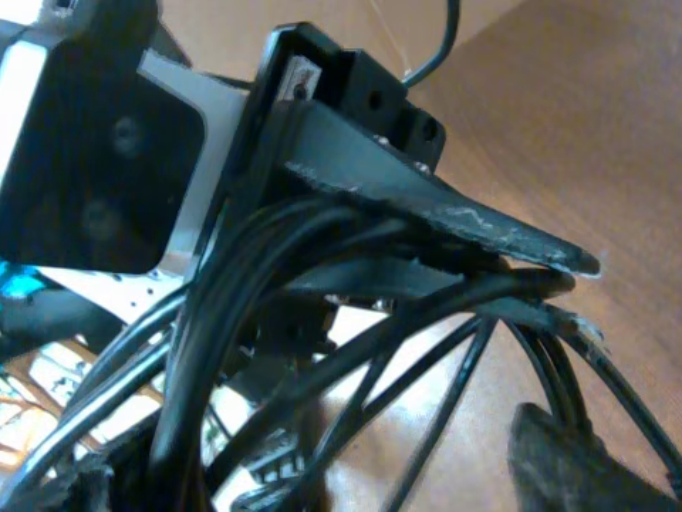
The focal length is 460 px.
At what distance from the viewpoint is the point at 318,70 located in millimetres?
149

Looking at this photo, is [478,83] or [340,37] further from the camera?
[340,37]

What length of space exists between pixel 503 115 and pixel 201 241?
0.62 m

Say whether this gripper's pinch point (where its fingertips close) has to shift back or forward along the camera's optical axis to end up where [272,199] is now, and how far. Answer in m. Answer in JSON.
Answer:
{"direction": "forward", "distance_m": 0.036}

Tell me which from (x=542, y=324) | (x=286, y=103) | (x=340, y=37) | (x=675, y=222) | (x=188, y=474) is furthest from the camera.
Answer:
(x=340, y=37)

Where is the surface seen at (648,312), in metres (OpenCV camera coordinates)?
(0.249, 0.045, 0.362)

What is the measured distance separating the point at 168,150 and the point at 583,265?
9.8 cm

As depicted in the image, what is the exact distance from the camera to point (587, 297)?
0.40 m

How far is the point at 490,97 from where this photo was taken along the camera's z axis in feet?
2.33

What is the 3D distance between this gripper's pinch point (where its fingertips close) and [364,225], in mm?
43

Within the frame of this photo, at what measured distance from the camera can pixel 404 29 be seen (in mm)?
862

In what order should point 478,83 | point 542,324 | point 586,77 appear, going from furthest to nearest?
point 478,83
point 586,77
point 542,324

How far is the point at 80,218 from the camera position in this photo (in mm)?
96

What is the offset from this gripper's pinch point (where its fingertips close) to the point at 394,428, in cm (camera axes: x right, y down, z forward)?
(4.7, 12.9, 34.0)

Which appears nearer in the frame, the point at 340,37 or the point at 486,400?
the point at 486,400

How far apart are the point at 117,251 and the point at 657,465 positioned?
13.85 inches

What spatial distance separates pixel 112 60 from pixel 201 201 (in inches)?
2.17

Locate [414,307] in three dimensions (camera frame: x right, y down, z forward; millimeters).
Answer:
(16, 11, 100)

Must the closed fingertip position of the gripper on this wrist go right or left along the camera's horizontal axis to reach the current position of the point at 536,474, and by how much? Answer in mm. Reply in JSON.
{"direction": "right", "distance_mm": 32}

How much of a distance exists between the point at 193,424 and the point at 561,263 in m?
0.08

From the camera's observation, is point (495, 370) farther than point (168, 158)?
Yes

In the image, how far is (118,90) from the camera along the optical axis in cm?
9.4

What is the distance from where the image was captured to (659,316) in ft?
1.16

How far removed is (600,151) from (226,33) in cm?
65.2

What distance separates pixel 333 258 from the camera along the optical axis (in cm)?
10.5

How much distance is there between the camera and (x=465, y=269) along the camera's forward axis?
0.11 meters

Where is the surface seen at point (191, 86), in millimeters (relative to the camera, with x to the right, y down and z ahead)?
(-39, -45, 122)
